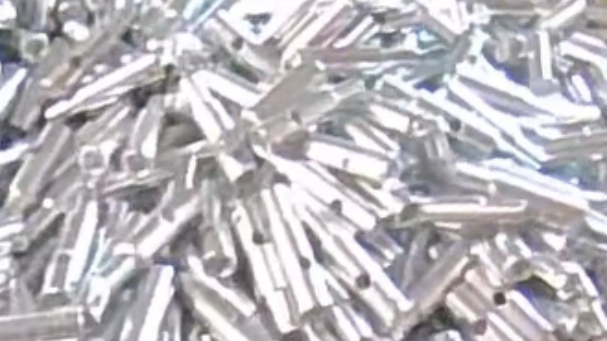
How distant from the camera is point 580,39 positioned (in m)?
0.57

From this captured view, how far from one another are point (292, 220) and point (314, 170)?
0.03 meters

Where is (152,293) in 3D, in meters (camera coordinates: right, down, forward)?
(-0.050, 0.040, 0.374)

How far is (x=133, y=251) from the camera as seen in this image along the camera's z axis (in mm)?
376

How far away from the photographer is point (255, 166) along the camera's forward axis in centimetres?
41.1

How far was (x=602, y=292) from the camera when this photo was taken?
1.409 ft

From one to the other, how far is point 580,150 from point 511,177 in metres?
0.05

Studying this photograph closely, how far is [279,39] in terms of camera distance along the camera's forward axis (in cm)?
46.5

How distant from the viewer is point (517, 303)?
40.3 cm

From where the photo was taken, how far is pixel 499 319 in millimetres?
400

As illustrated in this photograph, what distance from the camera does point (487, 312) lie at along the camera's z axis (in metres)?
0.40

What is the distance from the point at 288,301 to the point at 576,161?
15.9cm

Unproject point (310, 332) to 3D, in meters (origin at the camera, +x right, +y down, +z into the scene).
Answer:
(0.003, 0.054, 0.377)

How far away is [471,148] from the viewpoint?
1.430ft

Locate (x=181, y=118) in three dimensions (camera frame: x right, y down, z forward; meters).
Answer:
(-0.048, -0.021, 0.444)

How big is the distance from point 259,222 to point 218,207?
23 mm
